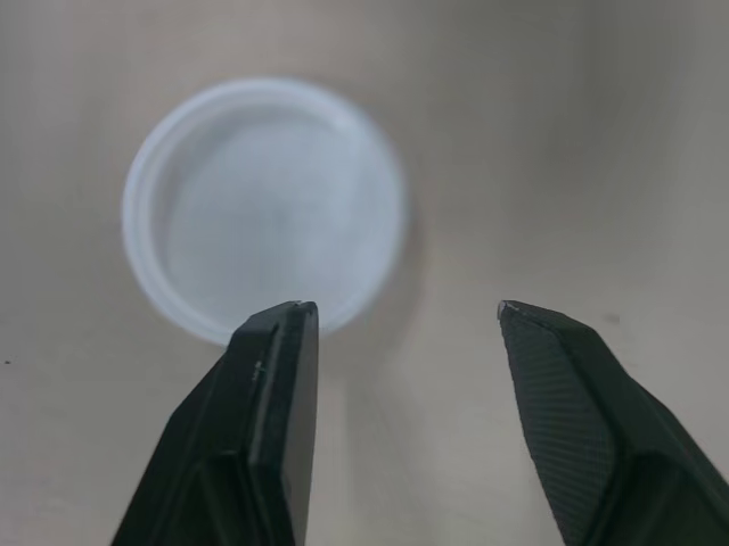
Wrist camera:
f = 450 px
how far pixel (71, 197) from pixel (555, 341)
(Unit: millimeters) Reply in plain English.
The distance from pixel (71, 197) to pixel (555, 341) is 112 mm.
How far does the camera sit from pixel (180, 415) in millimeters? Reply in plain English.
From where the picture was taken, pixel (180, 415) is about 63 mm away.
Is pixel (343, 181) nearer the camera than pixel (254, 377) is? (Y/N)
N
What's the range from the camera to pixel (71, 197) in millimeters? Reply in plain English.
Measured from the camera, pixel (71, 197) is 106 mm away.
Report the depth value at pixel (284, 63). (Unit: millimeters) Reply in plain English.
From the viewpoint of this photo, pixel (284, 63) is 111 mm away.
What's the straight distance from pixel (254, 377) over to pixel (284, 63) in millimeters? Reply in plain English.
The Euclidean distance from pixel (254, 377) to pixel (284, 63) measures 82 mm.
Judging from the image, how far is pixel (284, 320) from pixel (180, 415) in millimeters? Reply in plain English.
The Euclidean distance from pixel (284, 320) to pixel (180, 415) measures 23 mm.
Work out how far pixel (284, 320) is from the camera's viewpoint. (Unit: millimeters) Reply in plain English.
Pixel (284, 320) has a depth from the camera of 79 mm.
